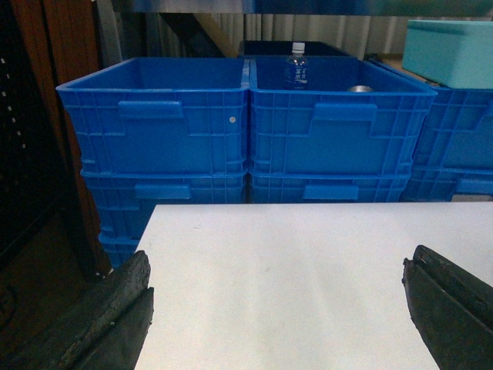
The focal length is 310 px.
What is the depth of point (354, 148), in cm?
56.1
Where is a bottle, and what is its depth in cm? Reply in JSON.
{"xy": [296, 63], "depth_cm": 79.1}
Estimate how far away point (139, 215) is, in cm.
62.1
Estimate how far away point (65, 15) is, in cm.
79.8
